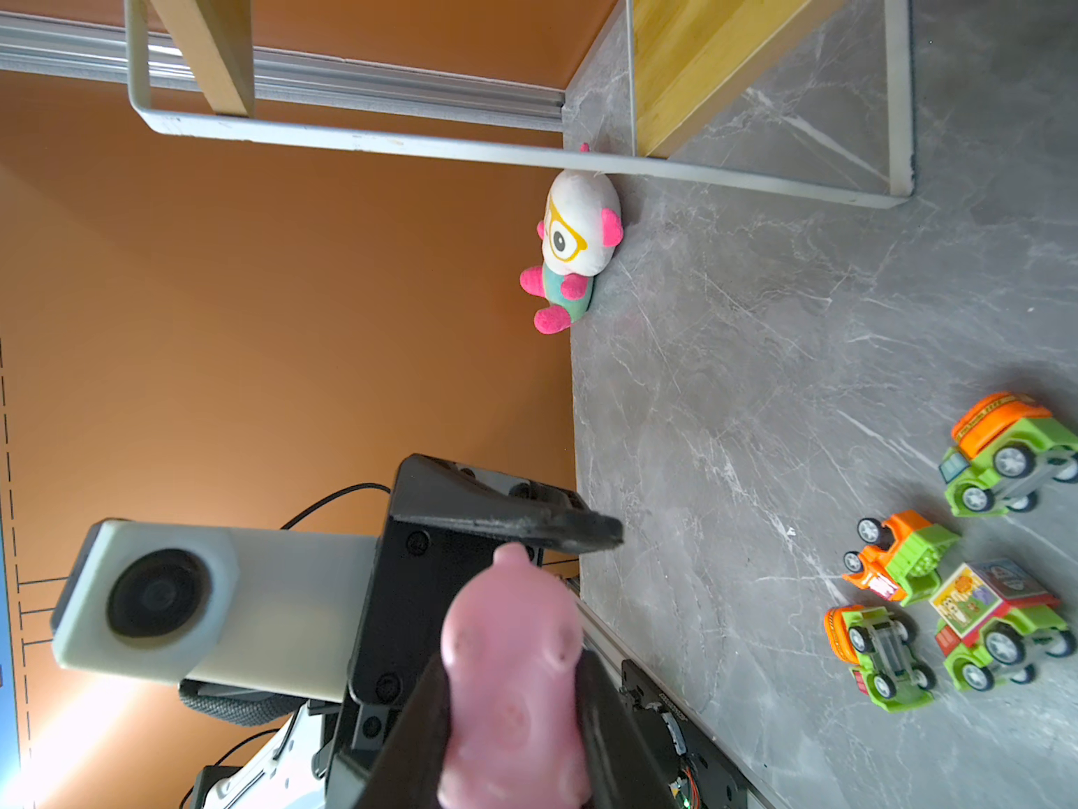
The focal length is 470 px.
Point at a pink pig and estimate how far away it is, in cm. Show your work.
Pixel: (514, 787)
Edge pixels: (450, 691), (574, 691)
Size in pixels = 574 - 450 = 124 px
True size ≈ 2.1 cm
Depth = focal length · true size / size in pixels = 470 · 2.1 / 124 = 8.0 cm
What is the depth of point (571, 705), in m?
0.082
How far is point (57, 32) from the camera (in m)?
0.564
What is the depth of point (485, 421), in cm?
74.4
